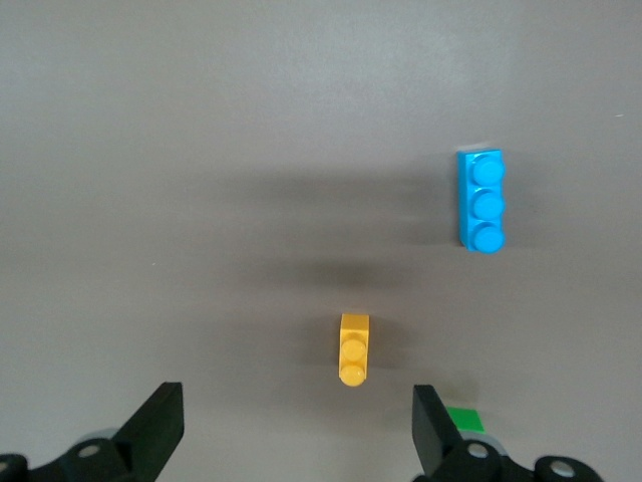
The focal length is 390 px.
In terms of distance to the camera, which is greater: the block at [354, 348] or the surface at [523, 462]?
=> the surface at [523, 462]
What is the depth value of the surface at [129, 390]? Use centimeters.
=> about 51.9 cm
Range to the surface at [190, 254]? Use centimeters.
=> about 44.7 cm
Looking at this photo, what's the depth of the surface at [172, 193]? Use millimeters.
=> about 426 mm
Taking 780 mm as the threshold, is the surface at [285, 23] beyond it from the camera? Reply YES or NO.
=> NO
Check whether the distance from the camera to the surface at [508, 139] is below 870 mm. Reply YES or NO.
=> YES
